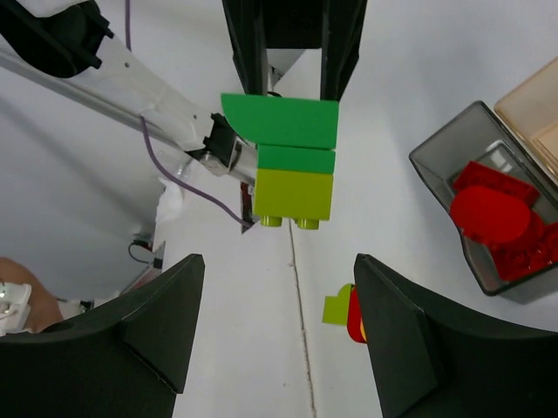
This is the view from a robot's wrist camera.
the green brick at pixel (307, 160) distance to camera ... 0.137 meters
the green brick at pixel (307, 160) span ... 0.030 meters
